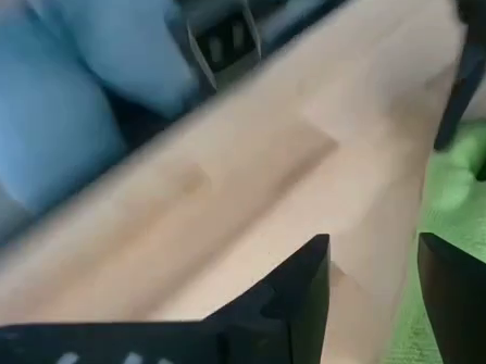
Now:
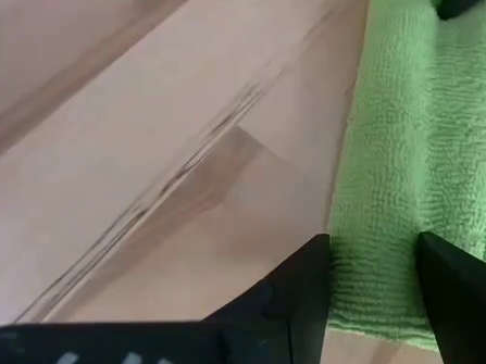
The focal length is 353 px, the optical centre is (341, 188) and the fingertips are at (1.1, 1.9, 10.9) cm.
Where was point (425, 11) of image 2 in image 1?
[464, 176]
